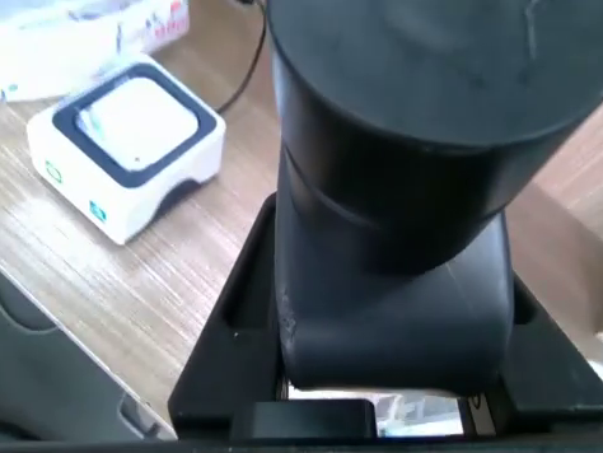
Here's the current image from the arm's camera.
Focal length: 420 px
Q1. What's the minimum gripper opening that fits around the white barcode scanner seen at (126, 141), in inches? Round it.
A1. 5in.

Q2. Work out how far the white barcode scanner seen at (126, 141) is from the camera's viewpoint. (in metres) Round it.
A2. 0.30m.

